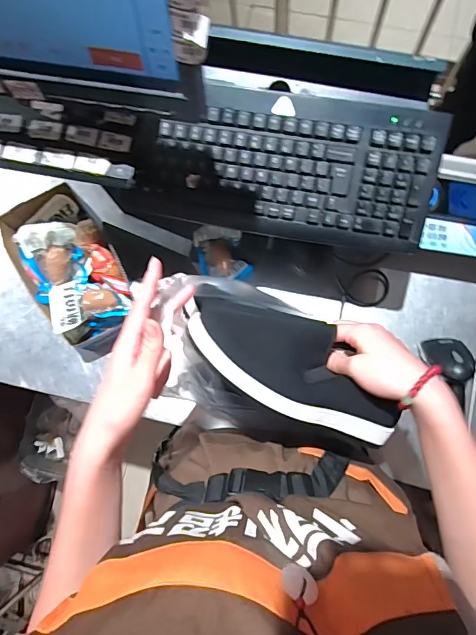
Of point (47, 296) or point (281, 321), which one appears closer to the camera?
point (281, 321)

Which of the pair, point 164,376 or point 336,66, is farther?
point 336,66

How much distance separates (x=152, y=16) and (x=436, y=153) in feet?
1.12

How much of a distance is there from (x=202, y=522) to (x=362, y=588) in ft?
0.45

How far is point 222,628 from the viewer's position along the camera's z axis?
21.2cm

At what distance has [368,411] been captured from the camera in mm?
447

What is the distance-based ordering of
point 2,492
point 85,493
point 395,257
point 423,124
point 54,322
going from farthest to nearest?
point 2,492
point 395,257
point 54,322
point 423,124
point 85,493

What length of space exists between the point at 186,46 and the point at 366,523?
393 millimetres

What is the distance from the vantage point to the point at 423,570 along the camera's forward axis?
251 mm

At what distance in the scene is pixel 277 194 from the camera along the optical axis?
20.49 inches

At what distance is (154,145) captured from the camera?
0.53m

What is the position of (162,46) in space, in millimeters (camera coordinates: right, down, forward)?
(-61, -219, 341)

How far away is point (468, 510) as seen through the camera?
37.3cm

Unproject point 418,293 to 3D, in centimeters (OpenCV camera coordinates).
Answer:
(29.1, -3.9, 67.9)

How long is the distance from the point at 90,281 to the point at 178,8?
41.7 centimetres

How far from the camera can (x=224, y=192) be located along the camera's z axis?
0.55 m

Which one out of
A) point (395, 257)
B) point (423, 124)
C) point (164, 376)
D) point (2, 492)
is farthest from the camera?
point (2, 492)

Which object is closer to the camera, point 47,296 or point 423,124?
point 423,124

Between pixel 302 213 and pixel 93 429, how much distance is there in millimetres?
346

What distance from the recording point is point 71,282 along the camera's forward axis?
0.63 m

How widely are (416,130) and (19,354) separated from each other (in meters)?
0.68

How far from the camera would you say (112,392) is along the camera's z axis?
36.0 centimetres

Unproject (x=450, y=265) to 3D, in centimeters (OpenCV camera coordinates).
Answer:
(34.1, -8.3, 67.6)
